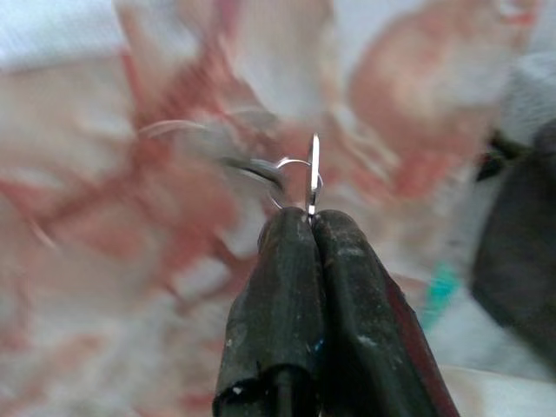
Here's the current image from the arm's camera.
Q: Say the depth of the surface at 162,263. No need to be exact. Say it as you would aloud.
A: Seven inches.
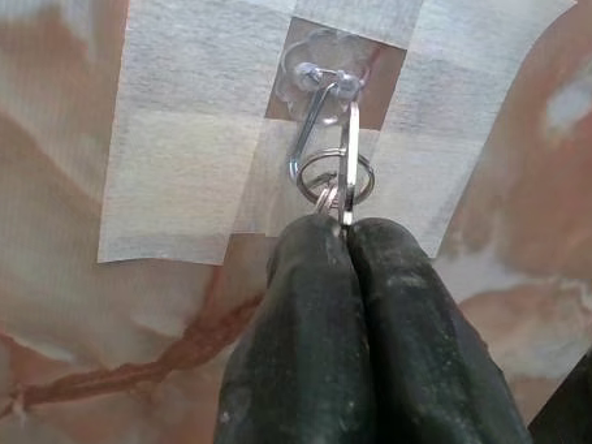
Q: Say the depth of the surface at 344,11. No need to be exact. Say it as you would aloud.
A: Five inches.
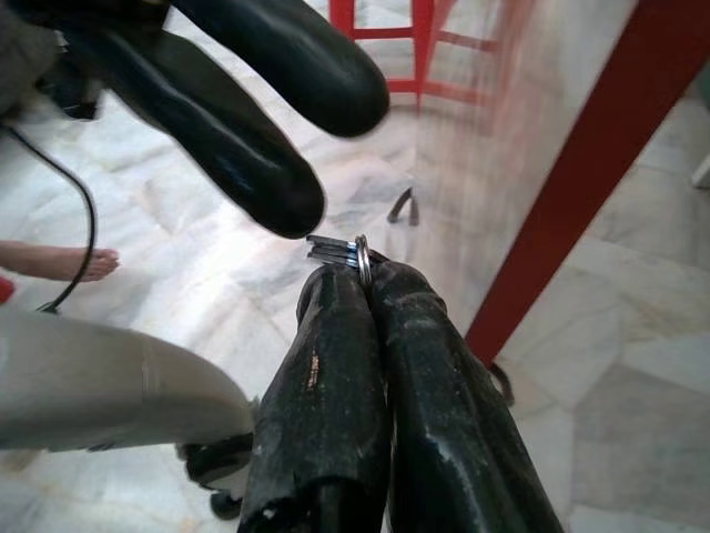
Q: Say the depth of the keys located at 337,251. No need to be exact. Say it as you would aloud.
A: Five inches.
